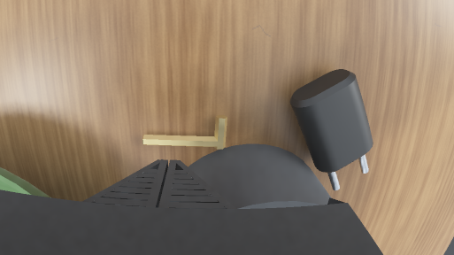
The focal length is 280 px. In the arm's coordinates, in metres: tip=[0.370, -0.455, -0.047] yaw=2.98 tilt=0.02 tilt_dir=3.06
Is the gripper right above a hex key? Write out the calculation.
Hex key: at (192, 140)
Spot straight below the gripper: (172, 144)
Gap right in the image ≈ 0.010 m
Gap up in the image ≈ 0.002 m
Image right, in the arm's axes = (cos(yaw), sin(yaw)) = (cos(2.98), sin(2.98)) = (-0.987, 0.161)
Image up, in the arm's axes = (-sin(yaw), cos(yaw)) = (-0.161, -0.987)
Move = gap right × image right + gap up × image up = 0.010 × (-0.987, 0.161) + 0.002 × (-0.161, -0.987) = (-0.010, 0.000) m
Target = tip + move = (0.370, -0.455) + (-0.010, 0.000) = (0.360, -0.455) m
Length of the move = √((-0.010)² + 0.000²) = 0.010 m
Lined up (within 0.02 m)? 0.010 < 0.02, so yes
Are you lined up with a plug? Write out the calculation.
Plug: at (334, 122)
Spot straight below the gripper: (172, 144)
Gap right in the image ≈ 0.070 m
Gap up in the image ≈ 0.018 m
Image right, in the arm's axes = (cos(yaw), sin(yaw)) = (cos(2.98), sin(2.98)) = (-0.987, 0.161)
Image up, in the arm's axes = (-sin(yaw), cos(yaw)) = (-0.161, -0.987)
Move = gap right × image right + gap up × image up = 0.070 × (-0.987, 0.161) + 0.018 × (-0.161, -0.987) = (-0.072, -0.006) m
Target = tip + move = (0.370, -0.455) + (-0.072, -0.006) = (0.298, -0.461) m
Length of the move = √((-0.072)² + (-0.006)²) = 0.072 m
Lined up (within 0.02 m)? 0.072 ≥ 0.02, so no
